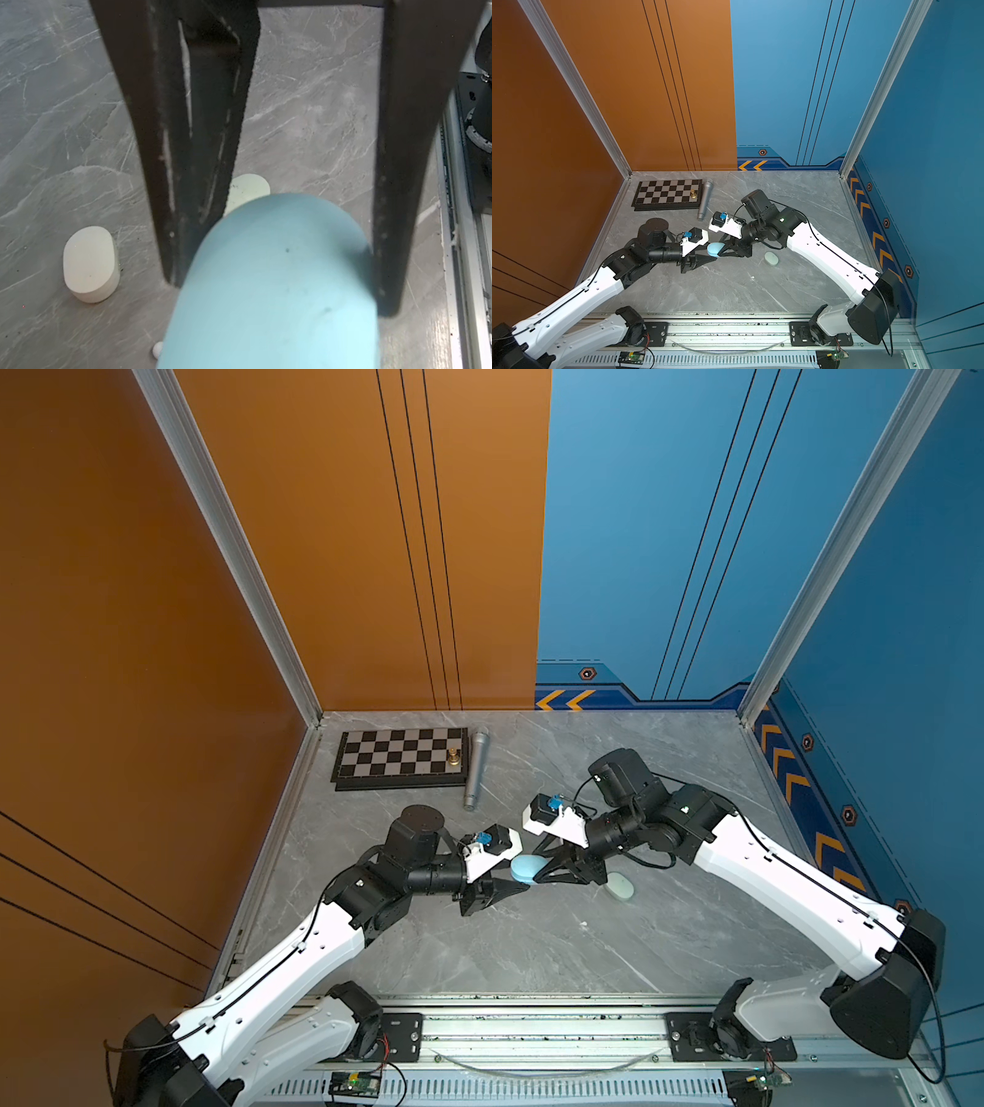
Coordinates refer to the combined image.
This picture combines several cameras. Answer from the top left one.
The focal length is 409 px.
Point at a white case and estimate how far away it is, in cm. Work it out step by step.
Pixel: (90, 263)
Endpoints: (82, 228), (98, 303)
Span in the image = sqrt((98 - 82)^2 + (303 - 228)^2) = 77 px
Actual span: about 6.1 cm
Depth = focal length * actual span / span in the image = 409 * 6.1 / 77 = 32.4 cm
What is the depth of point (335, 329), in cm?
7.4
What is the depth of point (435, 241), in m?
0.377
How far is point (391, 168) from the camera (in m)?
0.071
